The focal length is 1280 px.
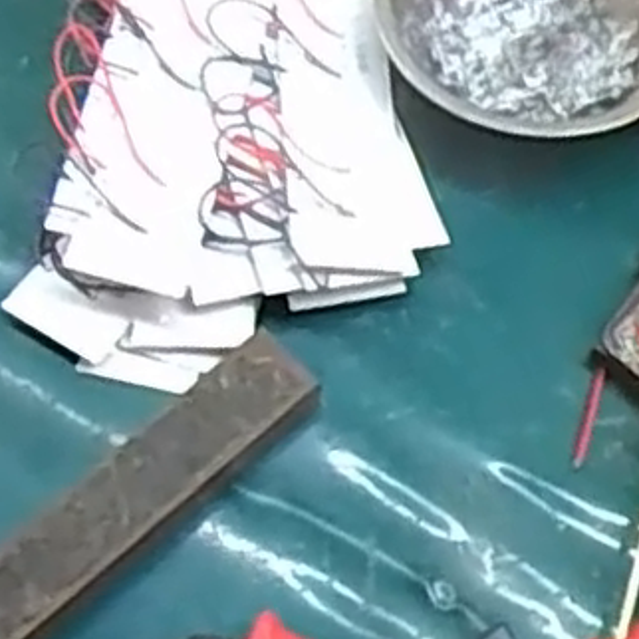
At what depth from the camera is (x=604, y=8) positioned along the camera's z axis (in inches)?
22.26

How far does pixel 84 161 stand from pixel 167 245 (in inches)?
1.86

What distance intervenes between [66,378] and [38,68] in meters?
0.146

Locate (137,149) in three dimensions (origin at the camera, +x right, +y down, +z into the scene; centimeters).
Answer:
(-7.1, -6.6, 49.8)

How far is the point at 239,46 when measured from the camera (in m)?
0.528

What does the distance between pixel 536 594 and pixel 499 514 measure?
0.111 feet

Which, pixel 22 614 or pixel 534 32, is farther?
pixel 534 32

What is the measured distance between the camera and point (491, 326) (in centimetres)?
50.4

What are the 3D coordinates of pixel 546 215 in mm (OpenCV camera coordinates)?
(92, -42, 529)

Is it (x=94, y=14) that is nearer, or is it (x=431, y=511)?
(x=431, y=511)

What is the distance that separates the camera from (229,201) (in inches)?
19.58

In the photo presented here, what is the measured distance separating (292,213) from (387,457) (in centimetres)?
10.0

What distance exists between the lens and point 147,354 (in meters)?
0.487

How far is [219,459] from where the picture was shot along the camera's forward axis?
450mm

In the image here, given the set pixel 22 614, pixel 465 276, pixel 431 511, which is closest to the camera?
pixel 22 614

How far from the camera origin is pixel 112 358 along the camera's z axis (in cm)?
48.5

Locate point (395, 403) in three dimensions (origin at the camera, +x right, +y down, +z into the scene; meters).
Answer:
(0.029, 0.032, 0.487)

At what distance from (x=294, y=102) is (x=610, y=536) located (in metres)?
0.211

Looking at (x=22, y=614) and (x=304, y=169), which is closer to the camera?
(x=22, y=614)

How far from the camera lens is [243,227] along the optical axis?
49.5 cm

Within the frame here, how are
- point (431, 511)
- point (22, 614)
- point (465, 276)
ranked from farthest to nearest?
point (465, 276) → point (431, 511) → point (22, 614)

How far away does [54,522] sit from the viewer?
1.436 feet

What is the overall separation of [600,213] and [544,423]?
0.097 metres
